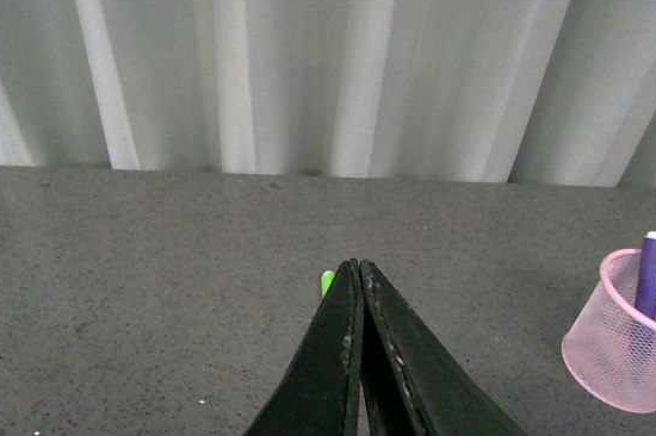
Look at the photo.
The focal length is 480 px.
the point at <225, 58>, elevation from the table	0.159 metres
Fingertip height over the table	0.268 metres
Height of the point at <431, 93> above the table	0.114 metres
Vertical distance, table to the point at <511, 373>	0.000 metres
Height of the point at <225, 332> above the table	0.000 metres
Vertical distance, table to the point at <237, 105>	0.101 metres
